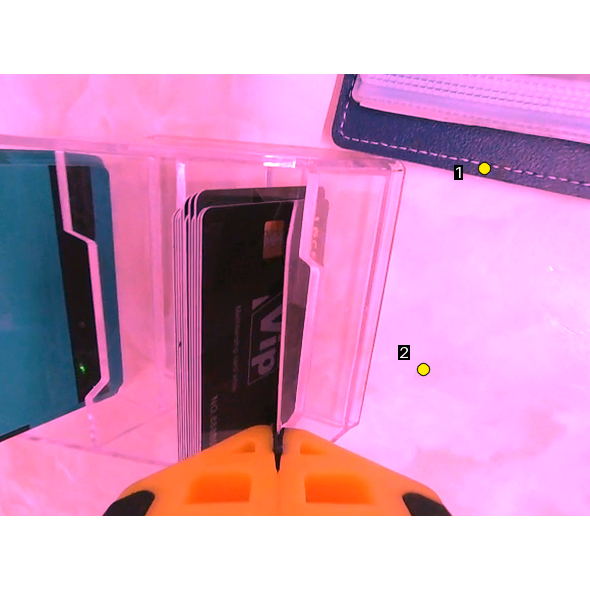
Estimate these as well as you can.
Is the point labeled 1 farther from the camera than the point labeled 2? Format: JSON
{"answer": false}
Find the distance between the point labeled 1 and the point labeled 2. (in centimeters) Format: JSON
{"answer_cm": 7.2}
